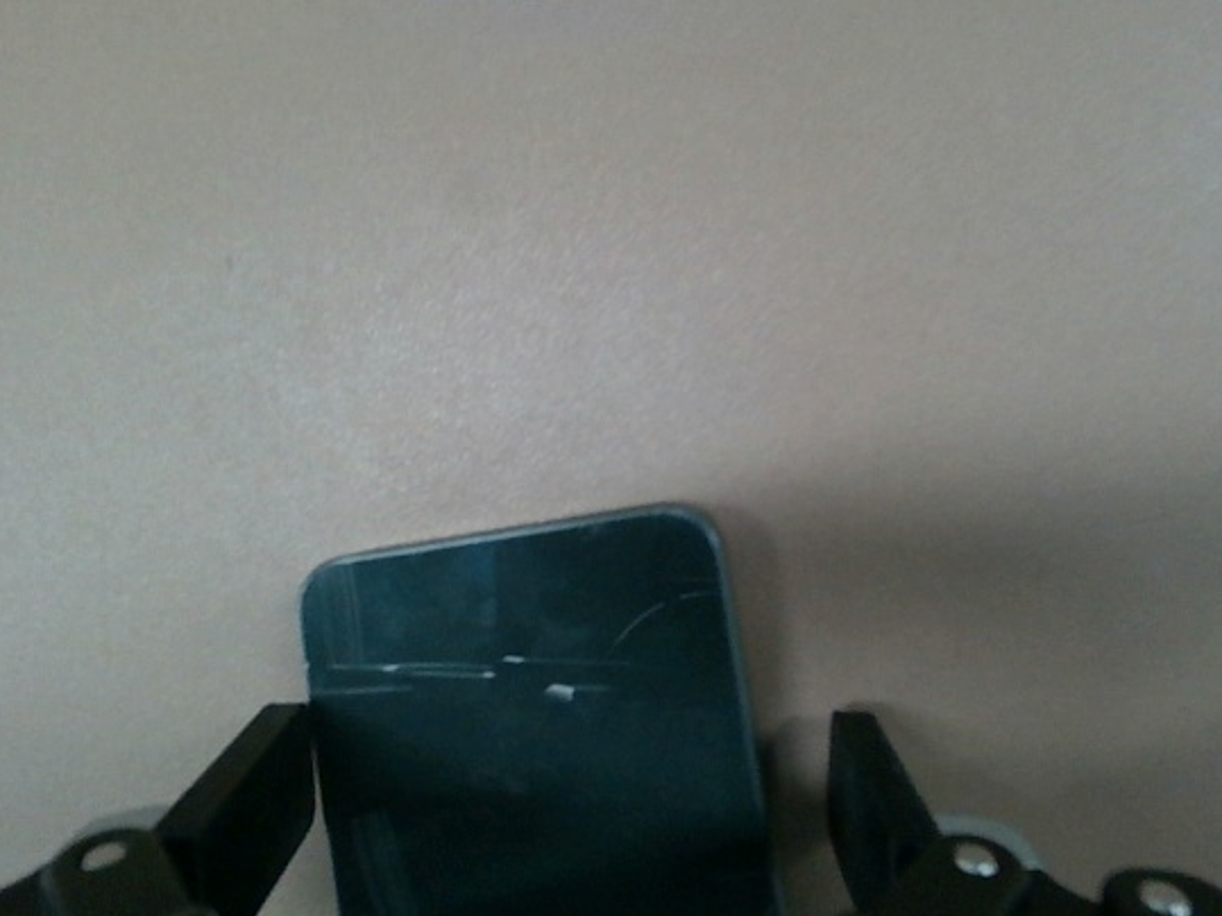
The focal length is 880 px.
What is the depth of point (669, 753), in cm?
13.8
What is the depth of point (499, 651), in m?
0.142
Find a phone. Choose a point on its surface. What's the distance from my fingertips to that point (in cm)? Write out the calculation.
Where the fingertips would meet: at (580, 733), depth ≈ 16.4 cm
Phone: at (529, 704), depth ≈ 14.1 cm
Ahead = object depth − fingertip depth = 14.1 − 16.4 = -2.3 cm
Right of the fingertips ≈ -0.7 cm
Down from the fingertips ≈ -1.3 cm
Distance = √(ahead² + right² + down²) = √((-2.3)² + (-0.7)² + (-1.3)²) = 2.7 cm
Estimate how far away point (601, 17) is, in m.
0.162
